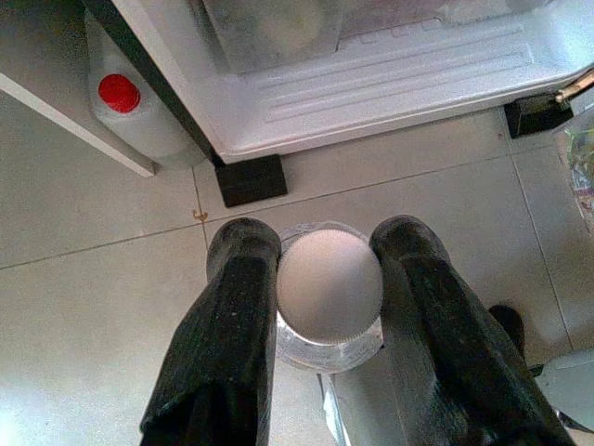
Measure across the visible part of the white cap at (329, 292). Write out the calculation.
Real size ≈ 2.6 cm
Opposite edges: (329, 229), (329, 343)
Apparent size = 343 − 229 = 114 px
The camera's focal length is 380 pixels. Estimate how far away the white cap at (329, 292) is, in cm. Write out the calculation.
Depth = focal length × real size ÷ apparent size = 380 × 2.6 ÷ 114 = 8.7 cm
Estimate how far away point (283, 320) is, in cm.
8.6
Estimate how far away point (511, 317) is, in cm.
63.9
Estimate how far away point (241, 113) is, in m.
0.60
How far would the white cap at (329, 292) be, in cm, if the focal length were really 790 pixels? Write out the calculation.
Depth = focal length × real size ÷ apparent size = 790 × 2.6 ÷ 114 = 18.0 cm
